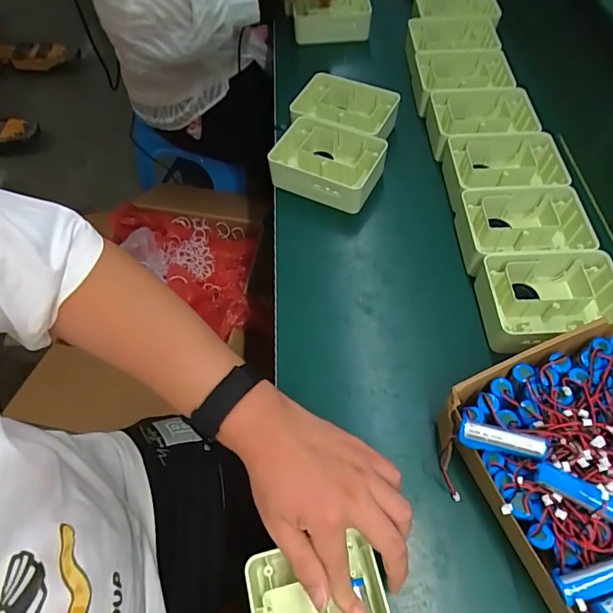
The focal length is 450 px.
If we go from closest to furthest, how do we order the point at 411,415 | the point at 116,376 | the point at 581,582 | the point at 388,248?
the point at 581,582 → the point at 411,415 → the point at 388,248 → the point at 116,376

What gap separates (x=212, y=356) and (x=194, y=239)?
0.769m

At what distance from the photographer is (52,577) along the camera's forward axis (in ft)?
0.970

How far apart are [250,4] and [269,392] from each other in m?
0.623

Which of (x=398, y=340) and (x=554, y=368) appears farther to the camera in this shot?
(x=398, y=340)

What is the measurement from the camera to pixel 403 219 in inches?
25.47

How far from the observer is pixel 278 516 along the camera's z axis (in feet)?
1.169

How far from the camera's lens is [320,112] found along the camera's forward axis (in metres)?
0.696

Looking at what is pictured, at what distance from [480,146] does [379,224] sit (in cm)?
17.6

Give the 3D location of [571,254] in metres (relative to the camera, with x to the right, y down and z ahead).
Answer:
(0.305, -0.060, 0.523)

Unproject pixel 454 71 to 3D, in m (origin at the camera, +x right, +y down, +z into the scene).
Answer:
(0.238, -0.379, 0.734)

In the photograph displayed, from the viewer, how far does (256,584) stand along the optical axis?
0.366m

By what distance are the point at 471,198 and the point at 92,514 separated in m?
0.531

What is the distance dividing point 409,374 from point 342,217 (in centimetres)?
24.7

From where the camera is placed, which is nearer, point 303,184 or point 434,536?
point 434,536

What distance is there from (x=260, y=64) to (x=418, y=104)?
1.491 ft

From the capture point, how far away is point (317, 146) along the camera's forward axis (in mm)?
668

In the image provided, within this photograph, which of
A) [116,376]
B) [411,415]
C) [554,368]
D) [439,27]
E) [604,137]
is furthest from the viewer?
[604,137]

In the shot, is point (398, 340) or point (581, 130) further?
point (581, 130)

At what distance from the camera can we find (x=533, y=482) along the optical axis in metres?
0.363

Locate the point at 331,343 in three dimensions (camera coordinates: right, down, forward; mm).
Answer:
(28, 42, 512)

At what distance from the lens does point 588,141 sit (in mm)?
1398

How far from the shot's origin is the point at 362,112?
2.381ft
